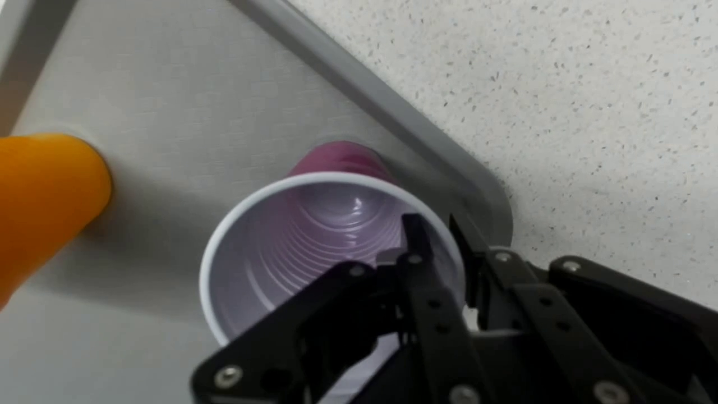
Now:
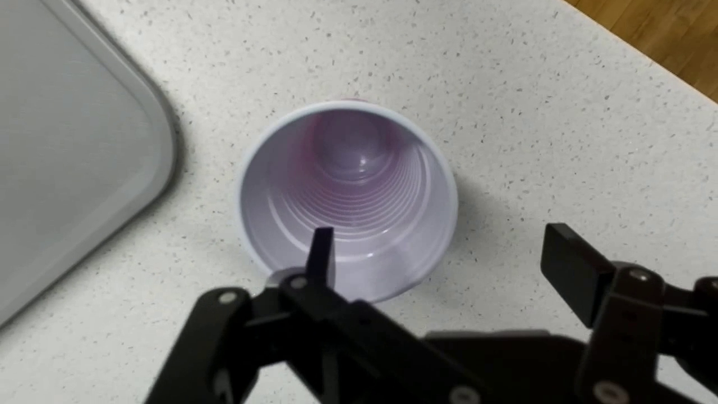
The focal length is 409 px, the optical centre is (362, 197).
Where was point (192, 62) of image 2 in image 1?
[516, 137]
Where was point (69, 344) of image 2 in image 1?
out of view
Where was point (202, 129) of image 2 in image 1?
[522, 201]
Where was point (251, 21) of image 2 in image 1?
[581, 81]
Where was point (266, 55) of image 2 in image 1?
[595, 112]
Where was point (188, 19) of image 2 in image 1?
[515, 96]
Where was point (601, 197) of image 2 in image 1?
out of view
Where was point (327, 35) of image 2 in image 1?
[665, 75]
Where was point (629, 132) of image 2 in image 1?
out of view
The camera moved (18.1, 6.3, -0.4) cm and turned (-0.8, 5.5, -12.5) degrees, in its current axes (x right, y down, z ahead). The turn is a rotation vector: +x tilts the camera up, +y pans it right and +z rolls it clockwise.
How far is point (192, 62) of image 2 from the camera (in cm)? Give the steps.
Same point in image 1: (516, 137)
Lens distortion: small
With the camera's turn undone = (516, 137) rotated by (0.8, -5.5, 12.5) degrees = (483, 163)
Shift in x = 483 - 192 = 291 px
Pixels from centre = 483 - 362 = 121 px
Depth = (focal length * move right - pixels from centre * move ahead) / shift = (409 * 18.1 - 121 * (-0.4)) / 291 = (7402.9 - (-48.4)) / 291 = 7451.3 / 291 = 25.6 cm
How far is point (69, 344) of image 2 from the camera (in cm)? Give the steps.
Same point in image 1: out of view, so can't triangulate
Estimated depth ~ 34.4 cm
